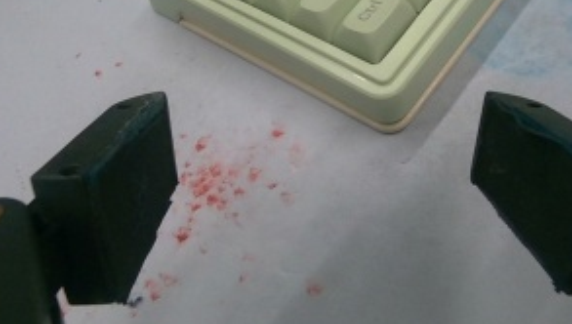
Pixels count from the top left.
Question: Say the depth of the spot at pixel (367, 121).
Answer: 0.142 metres

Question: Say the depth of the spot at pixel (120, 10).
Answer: 0.229 metres

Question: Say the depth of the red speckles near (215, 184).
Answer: 0.157 metres

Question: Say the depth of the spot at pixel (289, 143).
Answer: 0.154 metres

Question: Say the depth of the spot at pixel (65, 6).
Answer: 0.251 metres

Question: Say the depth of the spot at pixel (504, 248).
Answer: 0.114 metres

